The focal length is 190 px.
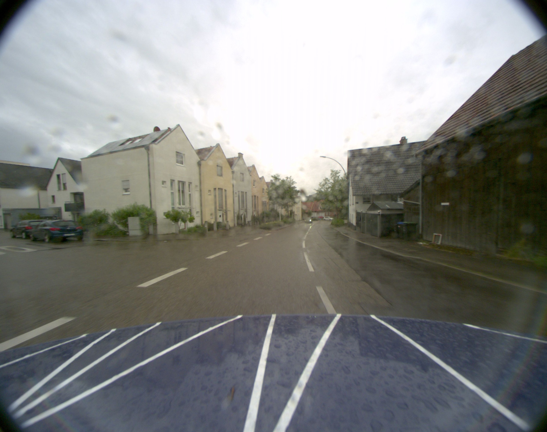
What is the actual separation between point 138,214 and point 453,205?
19.5m

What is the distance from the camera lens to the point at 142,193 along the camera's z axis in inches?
643

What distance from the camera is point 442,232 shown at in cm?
947

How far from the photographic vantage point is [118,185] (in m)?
17.4

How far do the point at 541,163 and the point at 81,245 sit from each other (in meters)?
21.3

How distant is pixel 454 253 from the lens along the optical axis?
8.21m

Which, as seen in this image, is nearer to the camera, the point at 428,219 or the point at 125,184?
the point at 428,219

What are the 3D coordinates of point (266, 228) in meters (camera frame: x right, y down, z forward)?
(-0.88, 1.11, 20.03)

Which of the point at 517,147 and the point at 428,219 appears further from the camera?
the point at 428,219

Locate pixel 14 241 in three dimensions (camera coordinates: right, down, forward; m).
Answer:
(-19.18, 1.72, 14.18)

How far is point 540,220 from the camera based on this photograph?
568cm

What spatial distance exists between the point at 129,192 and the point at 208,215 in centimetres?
720

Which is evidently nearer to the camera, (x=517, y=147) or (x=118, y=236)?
(x=517, y=147)

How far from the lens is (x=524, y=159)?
6.02 m

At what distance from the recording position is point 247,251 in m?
9.34

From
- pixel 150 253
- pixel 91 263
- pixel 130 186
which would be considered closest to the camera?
pixel 91 263

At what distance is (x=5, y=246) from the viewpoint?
477 inches

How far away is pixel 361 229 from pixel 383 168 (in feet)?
25.3

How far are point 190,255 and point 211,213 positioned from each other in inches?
525

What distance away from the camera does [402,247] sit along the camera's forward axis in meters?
10.00

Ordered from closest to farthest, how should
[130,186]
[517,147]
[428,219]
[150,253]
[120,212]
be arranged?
1. [517,147]
2. [150,253]
3. [428,219]
4. [120,212]
5. [130,186]

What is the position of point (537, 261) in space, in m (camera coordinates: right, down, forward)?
(7.83, 1.28, 5.71)

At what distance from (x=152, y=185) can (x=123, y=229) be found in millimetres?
4076
